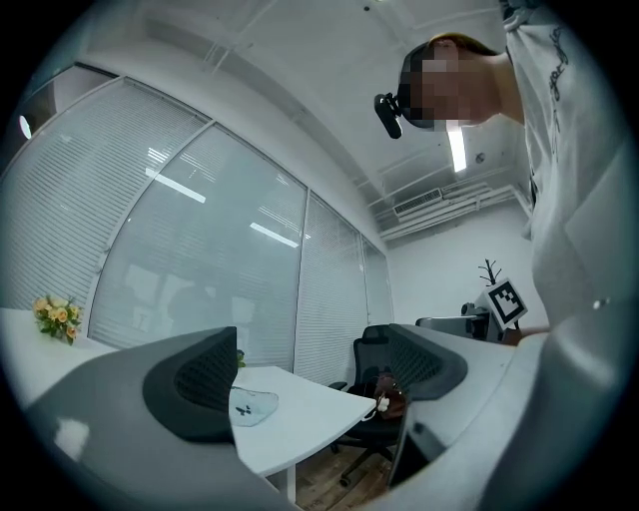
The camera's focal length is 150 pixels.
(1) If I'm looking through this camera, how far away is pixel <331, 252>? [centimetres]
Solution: Its depth is about 149.9 centimetres.
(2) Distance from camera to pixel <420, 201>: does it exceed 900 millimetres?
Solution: Yes.
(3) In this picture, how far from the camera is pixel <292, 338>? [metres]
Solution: 0.890 metres, roughly.
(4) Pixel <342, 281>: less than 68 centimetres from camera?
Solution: No.
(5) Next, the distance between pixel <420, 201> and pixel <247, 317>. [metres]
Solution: They're about 2.886 metres apart.
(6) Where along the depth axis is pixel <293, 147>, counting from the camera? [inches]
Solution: It's 59.7 inches away.
